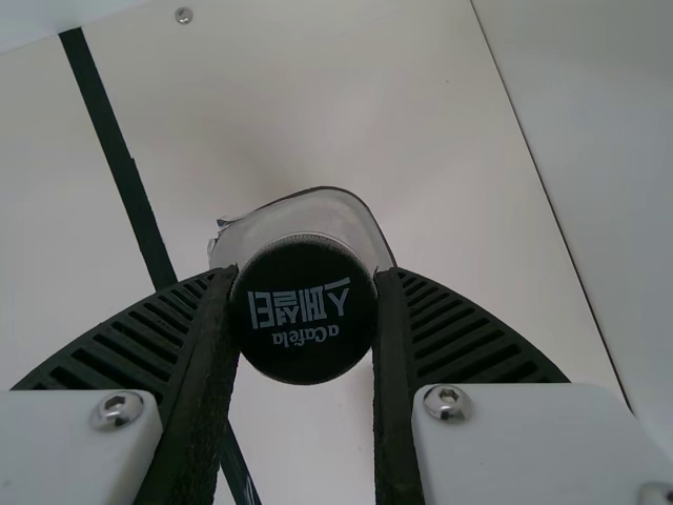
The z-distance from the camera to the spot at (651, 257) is 26 centimeters.
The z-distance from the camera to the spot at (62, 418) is 6 centimeters.
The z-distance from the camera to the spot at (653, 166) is 24 centimeters.
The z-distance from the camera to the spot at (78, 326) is 32 centimeters.
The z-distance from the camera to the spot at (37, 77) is 32 centimeters.
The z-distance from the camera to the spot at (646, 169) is 24 centimeters.
